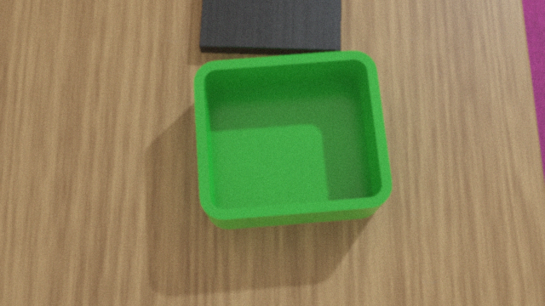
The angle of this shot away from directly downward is 15°.
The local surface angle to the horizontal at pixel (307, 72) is 90°.
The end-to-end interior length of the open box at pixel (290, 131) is 0.098 metres.
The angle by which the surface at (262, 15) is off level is 0°.
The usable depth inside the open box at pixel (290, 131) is 0.034 metres.
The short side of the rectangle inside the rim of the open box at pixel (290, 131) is 0.085 metres.
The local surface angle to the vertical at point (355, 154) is 90°.
